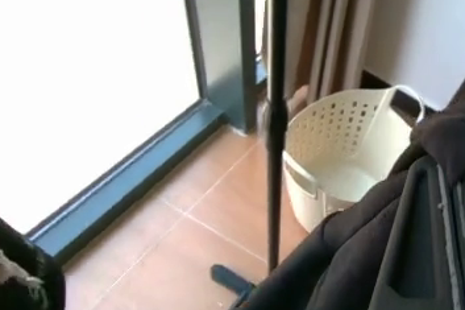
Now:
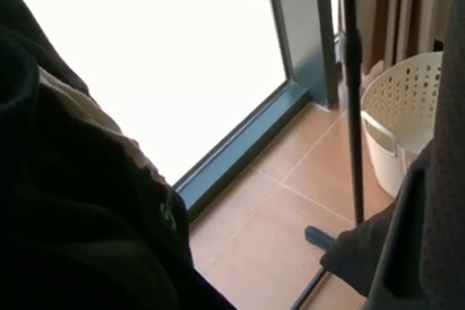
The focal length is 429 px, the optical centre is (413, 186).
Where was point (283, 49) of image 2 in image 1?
[198, 65]
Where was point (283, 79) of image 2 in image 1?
[196, 98]
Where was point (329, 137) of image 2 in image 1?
[245, 164]
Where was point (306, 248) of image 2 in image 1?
[211, 289]
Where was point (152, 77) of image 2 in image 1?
[30, 90]
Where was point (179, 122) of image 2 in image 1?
[65, 141]
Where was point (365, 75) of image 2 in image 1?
[288, 99]
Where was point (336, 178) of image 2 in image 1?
[250, 210]
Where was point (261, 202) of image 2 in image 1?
[161, 234]
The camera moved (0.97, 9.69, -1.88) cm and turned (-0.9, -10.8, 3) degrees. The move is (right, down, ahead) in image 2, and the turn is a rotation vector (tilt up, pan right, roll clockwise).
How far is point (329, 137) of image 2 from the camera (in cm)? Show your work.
Same point in image 1: (245, 164)
Lens distortion: small
Corrected for the turn = (245, 164) rotated by (0.9, 10.8, -3) degrees = (332, 165)
Shift in y = 165 - 137 = 28 px
Pixels from centre = 165 - 186 = -21 px
Depth = (focal length · move down - pixels from centre · move ahead) / shift = (429 · 9.69 - (-21) · (-1.88)) / 28 = (4157.01 - 39.48) / 28 = 4117.53 / 28 = 147.1 cm
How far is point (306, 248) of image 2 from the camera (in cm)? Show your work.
Same point in image 1: (211, 289)
Lens distortion: small
Corrected for the turn = (211, 289) rotated by (0.9, 10.8, -3) degrees = (308, 283)
Shift in y = 283 - 248 = 35 px
Pixels from centre = 283 - 186 = 97 px
Depth = (focal length · move down - pixels from centre · move ahead) / shift = (429 · 9.69 - 97 · (-1.88)) / 35 = (4157.01 - (-182.36)) / 35 = 4339.37 / 35 = 124.0 cm
